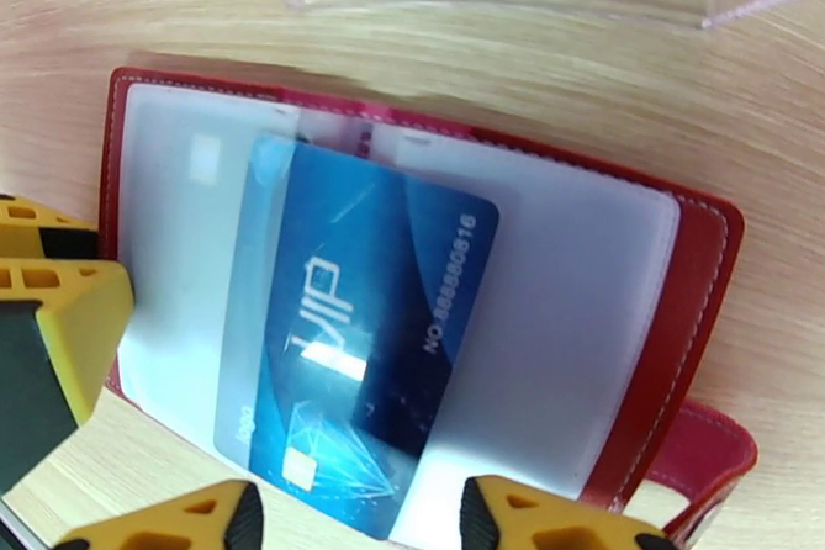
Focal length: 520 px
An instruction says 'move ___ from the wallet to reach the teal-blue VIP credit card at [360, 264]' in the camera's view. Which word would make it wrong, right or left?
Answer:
right
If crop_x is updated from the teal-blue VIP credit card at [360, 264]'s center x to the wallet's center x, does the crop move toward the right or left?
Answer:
right
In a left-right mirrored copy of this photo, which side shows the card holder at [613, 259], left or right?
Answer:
left
